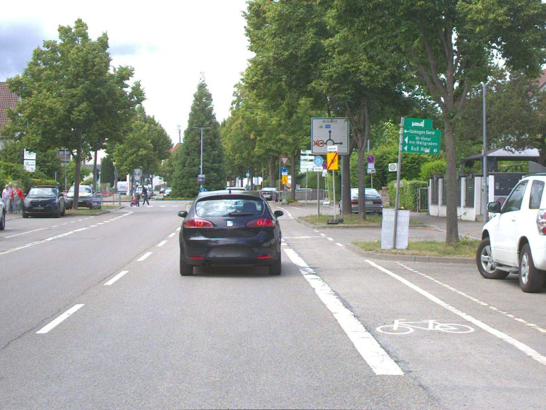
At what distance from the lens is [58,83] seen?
226ft

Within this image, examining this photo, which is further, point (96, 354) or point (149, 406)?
point (96, 354)

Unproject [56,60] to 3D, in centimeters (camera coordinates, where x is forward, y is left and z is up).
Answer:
(6880, 1279, 845)

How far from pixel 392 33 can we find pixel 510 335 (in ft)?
52.8

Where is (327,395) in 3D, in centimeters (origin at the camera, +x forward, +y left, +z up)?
(853, -40, -138)

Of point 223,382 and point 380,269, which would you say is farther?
point 380,269

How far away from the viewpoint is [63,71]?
68.7 meters

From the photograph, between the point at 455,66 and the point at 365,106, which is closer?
the point at 455,66

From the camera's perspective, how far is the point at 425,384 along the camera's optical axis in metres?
9.04

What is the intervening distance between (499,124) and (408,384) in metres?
33.0

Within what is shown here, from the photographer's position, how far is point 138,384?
9.06m

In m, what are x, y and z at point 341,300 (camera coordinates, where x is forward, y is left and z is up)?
(15.69, -0.91, -1.27)

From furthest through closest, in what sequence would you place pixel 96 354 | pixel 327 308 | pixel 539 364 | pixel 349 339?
pixel 327 308
pixel 349 339
pixel 96 354
pixel 539 364

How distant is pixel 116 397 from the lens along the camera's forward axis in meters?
8.58

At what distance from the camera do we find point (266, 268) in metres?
19.2

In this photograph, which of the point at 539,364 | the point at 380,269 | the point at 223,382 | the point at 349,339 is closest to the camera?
the point at 223,382

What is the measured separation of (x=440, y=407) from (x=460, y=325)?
15.4 ft

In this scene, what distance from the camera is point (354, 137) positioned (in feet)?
159

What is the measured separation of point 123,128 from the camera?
71600mm

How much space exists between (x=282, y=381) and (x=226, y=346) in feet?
6.54

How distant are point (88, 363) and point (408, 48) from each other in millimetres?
17216

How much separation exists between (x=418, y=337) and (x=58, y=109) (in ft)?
184

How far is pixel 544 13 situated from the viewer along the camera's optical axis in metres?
23.3
